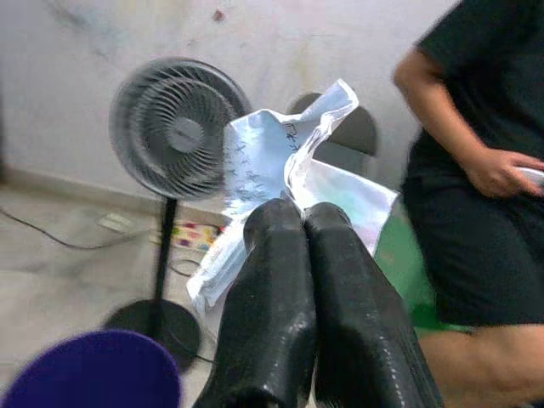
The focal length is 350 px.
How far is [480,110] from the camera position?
29.25 inches

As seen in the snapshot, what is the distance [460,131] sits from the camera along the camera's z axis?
72.5 centimetres

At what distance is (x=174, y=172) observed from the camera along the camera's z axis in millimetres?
645

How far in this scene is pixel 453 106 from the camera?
766mm

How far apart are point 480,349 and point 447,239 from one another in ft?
0.698

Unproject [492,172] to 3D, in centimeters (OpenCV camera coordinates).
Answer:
(43.7, -5.7, 68.0)

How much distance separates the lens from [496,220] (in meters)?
0.687

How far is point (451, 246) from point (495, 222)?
9.3 centimetres

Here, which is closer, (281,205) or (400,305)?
(400,305)

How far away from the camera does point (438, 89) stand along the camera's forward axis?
75.0cm

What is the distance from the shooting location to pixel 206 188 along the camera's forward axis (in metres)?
0.663

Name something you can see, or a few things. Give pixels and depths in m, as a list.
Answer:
- crumpled paper (289, 161): 0.121 m

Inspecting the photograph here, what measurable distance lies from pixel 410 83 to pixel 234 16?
695 mm

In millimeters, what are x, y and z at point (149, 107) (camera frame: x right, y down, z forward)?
(-213, -162, 597)

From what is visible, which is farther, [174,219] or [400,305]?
[174,219]

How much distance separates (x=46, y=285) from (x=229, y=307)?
1161 mm

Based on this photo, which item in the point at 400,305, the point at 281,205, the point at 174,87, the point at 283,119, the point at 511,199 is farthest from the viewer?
the point at 511,199

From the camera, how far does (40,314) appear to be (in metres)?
0.916
